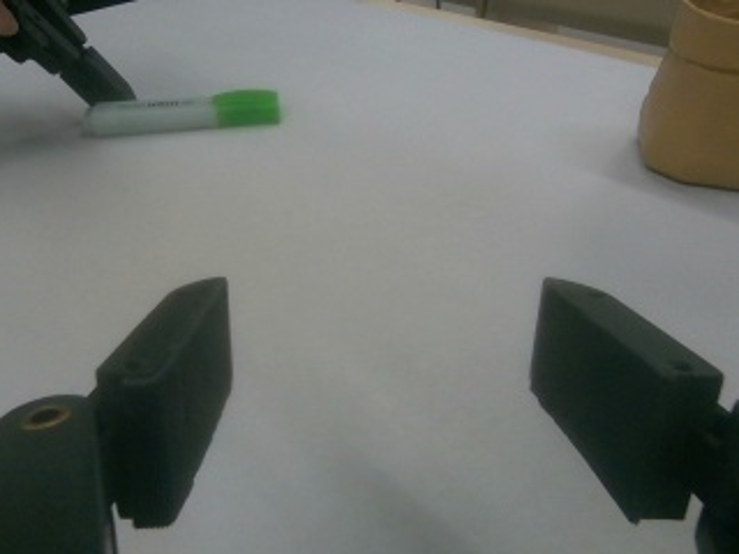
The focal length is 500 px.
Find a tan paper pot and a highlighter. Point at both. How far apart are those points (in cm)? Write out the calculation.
Tan paper pot: pixel (735, 109), depth ≈ 22.7 cm
Highlighter: pixel (239, 109), depth ≈ 31.3 cm
Offset in the image plane ≈ 24.5 cm
Depth offset = 31.3 - 22.7 = 8.6 cm
Straight-line distance = √(offset in the image plane² + depth offset²) = √(24.5² + 8.6²) = 26.0 cm
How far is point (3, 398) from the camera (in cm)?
17.3
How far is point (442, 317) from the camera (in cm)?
19.7
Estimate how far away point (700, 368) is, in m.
0.069
